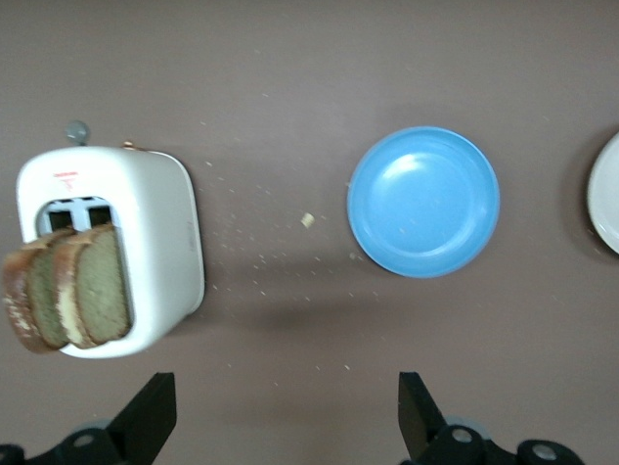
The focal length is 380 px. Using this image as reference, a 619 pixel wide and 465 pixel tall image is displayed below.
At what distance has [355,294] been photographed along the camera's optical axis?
54.4cm

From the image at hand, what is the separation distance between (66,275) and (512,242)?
532 mm

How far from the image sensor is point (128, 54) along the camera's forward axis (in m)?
0.51

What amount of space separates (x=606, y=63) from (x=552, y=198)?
0.602 feet

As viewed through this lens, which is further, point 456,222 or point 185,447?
point 185,447

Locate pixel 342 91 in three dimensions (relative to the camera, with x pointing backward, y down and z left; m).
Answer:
(-0.509, -0.189, -0.045)

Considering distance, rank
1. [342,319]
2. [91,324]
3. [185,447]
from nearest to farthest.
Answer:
1. [91,324]
2. [342,319]
3. [185,447]

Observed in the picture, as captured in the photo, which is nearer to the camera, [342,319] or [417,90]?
[417,90]

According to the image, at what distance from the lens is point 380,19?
1.627 ft

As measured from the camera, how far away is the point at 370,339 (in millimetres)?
552

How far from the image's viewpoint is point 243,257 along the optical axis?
1.785 ft

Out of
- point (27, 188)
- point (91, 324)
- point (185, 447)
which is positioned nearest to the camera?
point (91, 324)

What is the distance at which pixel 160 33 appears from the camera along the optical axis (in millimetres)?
509

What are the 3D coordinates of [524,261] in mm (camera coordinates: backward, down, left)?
(-529, 42, -304)

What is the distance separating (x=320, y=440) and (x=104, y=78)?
61.0 cm

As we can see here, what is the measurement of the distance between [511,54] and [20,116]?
0.68 meters

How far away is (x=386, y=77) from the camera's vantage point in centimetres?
50.5

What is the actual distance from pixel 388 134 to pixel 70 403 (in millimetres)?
628

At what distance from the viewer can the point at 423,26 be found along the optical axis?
19.49 inches

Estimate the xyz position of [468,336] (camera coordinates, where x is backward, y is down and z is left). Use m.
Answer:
(-0.545, 0.151, -0.232)

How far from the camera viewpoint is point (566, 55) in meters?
0.49

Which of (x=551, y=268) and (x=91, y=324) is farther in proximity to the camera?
(x=551, y=268)

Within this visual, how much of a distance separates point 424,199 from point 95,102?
473 mm
